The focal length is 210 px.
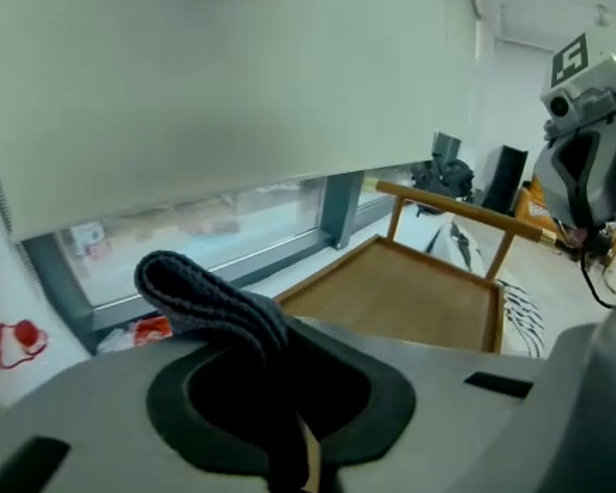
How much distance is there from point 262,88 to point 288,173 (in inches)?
7.63

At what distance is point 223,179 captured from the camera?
0.355 m

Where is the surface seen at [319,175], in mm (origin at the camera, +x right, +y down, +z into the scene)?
(33, -186, 542)

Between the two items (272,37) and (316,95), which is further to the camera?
(316,95)

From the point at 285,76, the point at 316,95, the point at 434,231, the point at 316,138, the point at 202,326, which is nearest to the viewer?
the point at 202,326

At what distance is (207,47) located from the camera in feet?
0.714

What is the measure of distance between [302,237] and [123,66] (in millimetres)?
802

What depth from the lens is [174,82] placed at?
215 millimetres

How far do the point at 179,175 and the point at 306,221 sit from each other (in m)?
0.667

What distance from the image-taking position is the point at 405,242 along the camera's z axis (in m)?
1.120

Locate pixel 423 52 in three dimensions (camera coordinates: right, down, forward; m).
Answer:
(0.577, -0.848, 0.697)

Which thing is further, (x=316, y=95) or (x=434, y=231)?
(x=434, y=231)

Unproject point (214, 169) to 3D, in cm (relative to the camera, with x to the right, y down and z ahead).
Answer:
(-16.3, -13.4, 33.4)

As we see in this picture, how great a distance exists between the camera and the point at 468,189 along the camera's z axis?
6.220 ft

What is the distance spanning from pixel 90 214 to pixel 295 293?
0.338m

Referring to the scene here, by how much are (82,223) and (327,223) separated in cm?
83.0

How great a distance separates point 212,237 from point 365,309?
578 mm

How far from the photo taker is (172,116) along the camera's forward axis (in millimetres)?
240

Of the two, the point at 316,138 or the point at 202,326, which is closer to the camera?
the point at 202,326

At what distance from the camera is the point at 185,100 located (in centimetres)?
24.1

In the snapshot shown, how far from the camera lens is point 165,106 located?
8.87 inches

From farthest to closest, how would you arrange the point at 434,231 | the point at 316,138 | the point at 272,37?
the point at 434,231 > the point at 316,138 > the point at 272,37

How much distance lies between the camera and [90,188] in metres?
0.201
